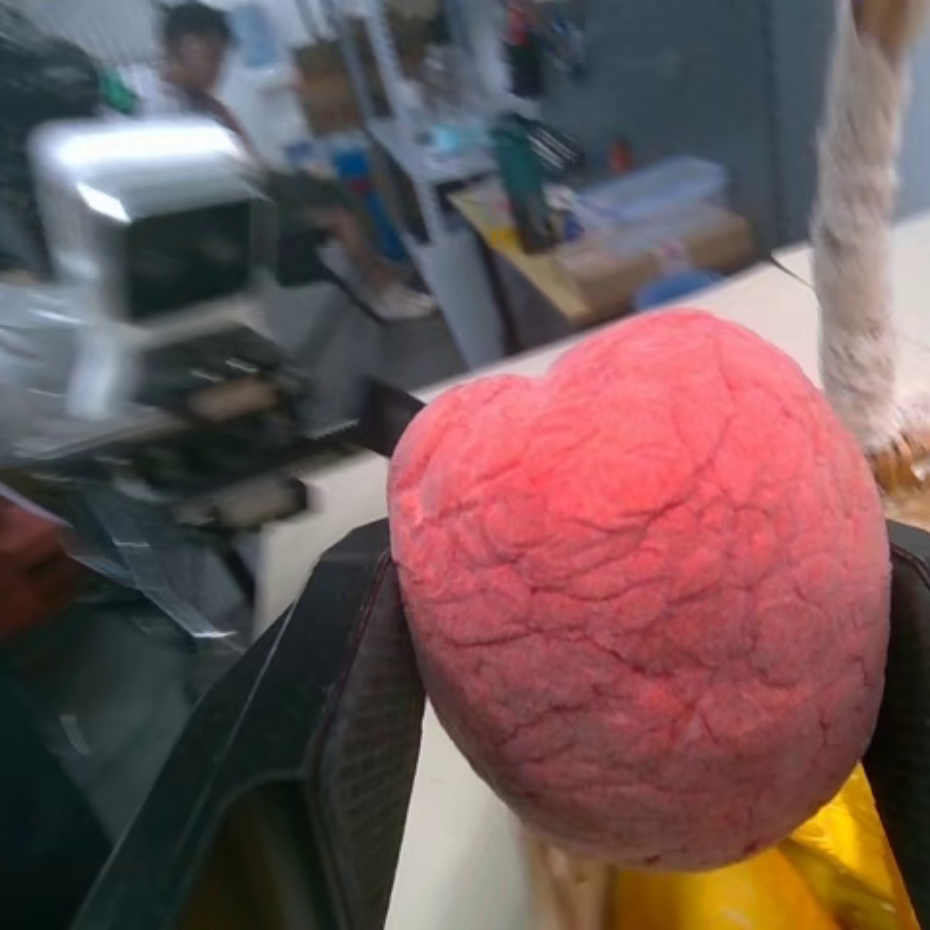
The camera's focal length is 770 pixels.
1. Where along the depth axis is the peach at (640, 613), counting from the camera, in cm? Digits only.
6.5
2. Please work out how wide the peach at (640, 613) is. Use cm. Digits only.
4.9
